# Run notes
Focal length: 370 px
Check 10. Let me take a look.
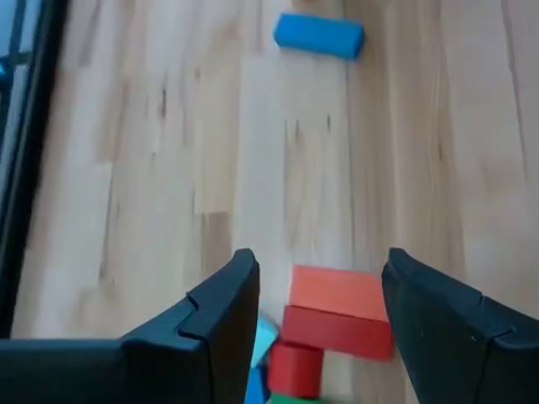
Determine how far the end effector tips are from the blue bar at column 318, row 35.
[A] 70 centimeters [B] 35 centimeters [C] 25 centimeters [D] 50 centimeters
[C] 25 centimeters
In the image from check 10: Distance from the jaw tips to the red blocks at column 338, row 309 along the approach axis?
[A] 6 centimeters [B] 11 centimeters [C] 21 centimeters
[B] 11 centimeters
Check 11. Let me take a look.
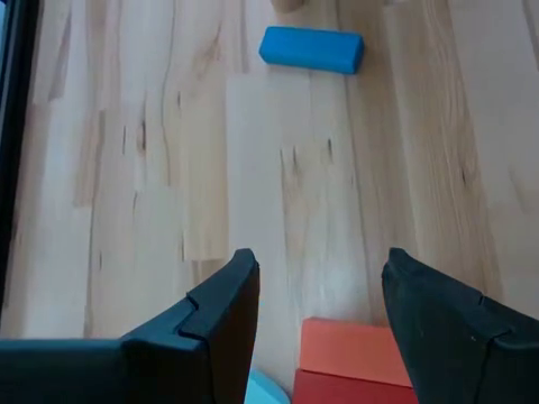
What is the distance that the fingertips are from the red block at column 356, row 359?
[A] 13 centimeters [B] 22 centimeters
[A] 13 centimeters
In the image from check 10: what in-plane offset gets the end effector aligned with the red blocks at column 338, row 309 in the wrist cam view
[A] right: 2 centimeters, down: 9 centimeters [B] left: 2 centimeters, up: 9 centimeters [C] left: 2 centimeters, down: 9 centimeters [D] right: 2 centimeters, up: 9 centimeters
[A] right: 2 centimeters, down: 9 centimeters
